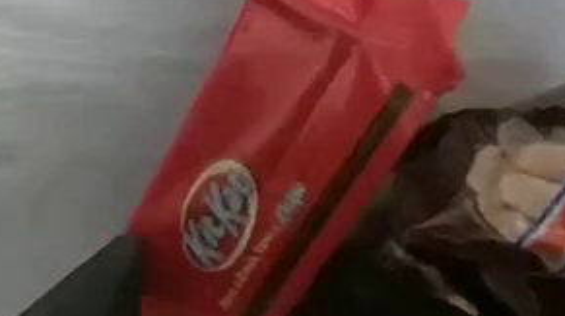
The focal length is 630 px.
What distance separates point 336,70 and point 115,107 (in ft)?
0.131

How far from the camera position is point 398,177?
10.1 cm

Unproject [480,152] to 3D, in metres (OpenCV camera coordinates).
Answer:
(0.028, -0.001, 0.096)

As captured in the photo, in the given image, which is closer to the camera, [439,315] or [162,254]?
[439,315]

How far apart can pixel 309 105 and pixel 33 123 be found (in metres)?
0.050

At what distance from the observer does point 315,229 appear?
100 mm

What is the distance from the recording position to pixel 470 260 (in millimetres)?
96

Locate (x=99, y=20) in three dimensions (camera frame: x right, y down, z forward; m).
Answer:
(-0.031, -0.023, 0.102)

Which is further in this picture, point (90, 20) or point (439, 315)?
point (90, 20)

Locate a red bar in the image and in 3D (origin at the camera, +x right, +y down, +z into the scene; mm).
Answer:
(280,221), at (-1, 10, 100)

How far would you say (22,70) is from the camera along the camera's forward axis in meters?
0.104

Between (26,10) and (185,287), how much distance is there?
5.4 centimetres

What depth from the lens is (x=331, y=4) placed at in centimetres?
9.4

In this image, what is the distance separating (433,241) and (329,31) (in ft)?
0.111

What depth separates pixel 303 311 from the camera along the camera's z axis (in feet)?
0.358

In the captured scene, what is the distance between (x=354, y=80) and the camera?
9.3cm

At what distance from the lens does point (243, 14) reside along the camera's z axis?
3.80 inches
